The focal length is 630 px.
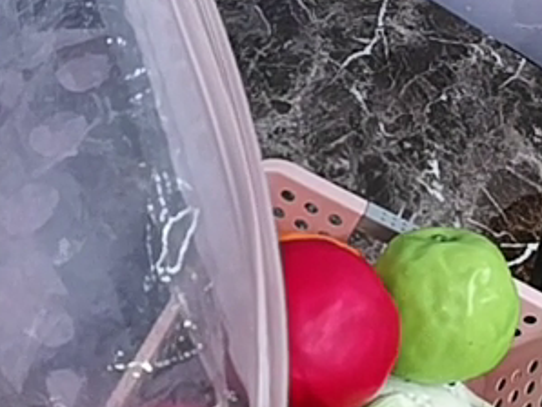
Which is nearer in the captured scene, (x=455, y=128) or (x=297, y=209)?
(x=297, y=209)

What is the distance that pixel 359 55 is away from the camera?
1.840ft

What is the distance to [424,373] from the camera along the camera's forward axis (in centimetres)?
28.1

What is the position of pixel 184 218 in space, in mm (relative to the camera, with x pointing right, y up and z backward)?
(-18, -3, -128)

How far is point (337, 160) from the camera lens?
0.47 m

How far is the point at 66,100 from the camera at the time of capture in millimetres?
151

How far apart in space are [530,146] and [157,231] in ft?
1.66

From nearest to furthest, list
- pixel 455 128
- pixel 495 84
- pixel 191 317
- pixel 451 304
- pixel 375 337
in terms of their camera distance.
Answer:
pixel 191 317, pixel 375 337, pixel 451 304, pixel 455 128, pixel 495 84

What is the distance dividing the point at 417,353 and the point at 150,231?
181 millimetres

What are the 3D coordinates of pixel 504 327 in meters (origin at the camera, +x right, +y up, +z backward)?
(0.109, -0.061, -0.277)

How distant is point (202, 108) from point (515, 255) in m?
0.41

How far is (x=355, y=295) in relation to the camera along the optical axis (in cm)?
24.3

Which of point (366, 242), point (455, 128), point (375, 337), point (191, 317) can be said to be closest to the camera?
point (191, 317)

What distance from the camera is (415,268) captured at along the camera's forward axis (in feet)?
0.91

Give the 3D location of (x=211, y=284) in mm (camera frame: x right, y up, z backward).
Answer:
(-11, -16, -122)

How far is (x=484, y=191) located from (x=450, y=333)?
0.857 feet

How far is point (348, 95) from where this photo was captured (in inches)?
20.54

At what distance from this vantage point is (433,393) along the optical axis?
0.29 meters

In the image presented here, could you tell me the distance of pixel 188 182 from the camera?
5.00 inches

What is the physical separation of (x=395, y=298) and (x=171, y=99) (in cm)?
18.1

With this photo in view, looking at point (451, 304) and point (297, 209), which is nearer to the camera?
point (451, 304)

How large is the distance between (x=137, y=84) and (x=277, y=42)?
41.7 centimetres

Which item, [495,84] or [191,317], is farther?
[495,84]
